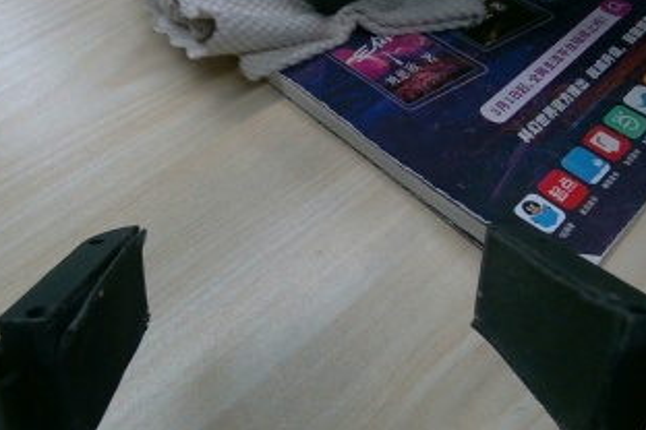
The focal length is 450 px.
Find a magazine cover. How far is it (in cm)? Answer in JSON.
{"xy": [537, 110], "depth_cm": 16.3}
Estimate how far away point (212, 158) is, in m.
0.17
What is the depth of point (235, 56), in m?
0.19
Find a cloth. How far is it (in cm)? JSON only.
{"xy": [226, 11], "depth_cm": 16.7}
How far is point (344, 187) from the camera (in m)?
0.16
